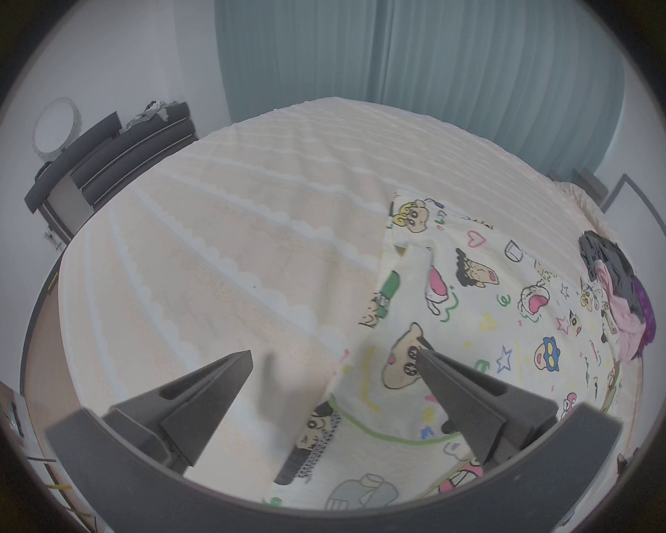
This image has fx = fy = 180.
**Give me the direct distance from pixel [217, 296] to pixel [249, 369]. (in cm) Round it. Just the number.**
8

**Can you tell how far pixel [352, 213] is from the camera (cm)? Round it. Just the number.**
20

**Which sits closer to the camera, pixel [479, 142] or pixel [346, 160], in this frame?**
pixel [346, 160]

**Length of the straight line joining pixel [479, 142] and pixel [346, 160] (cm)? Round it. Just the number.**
78

